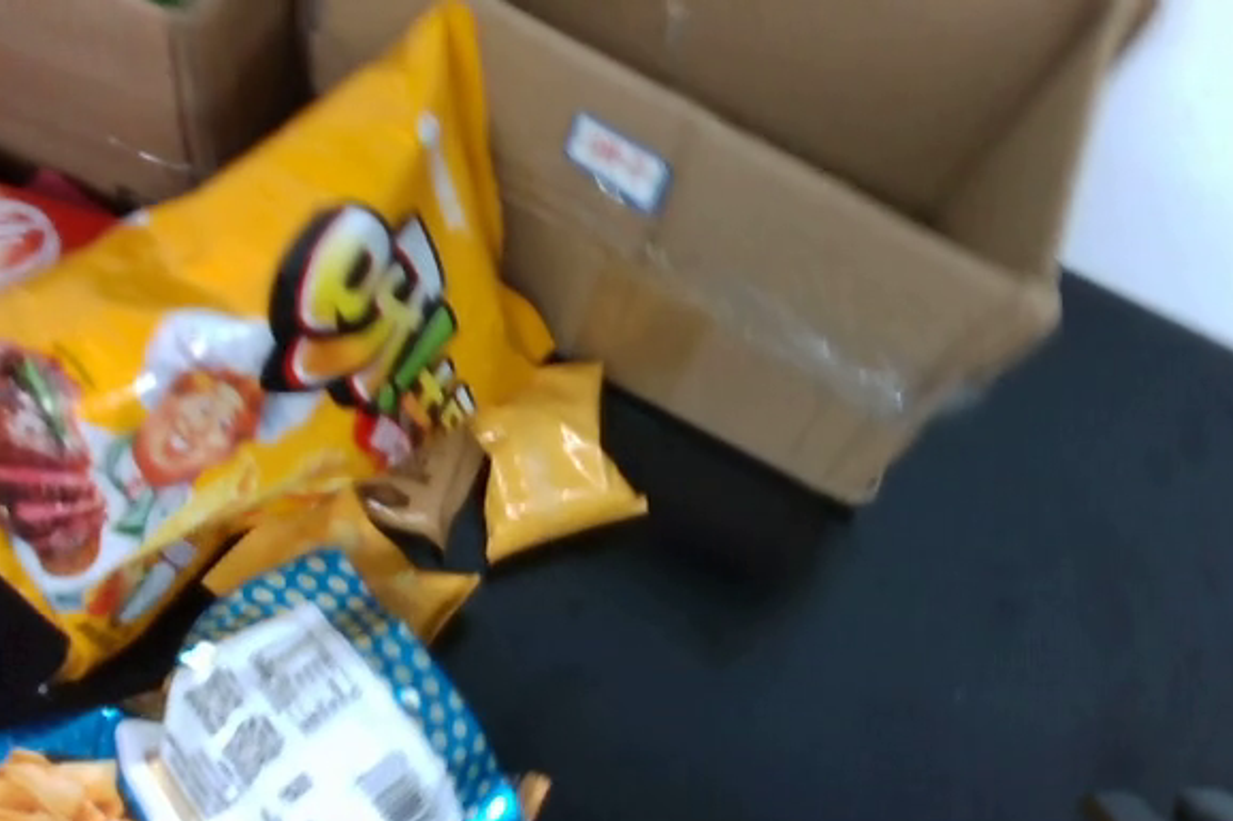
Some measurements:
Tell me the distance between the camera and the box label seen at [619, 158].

18.3 inches

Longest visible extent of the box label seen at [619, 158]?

1.7 inches

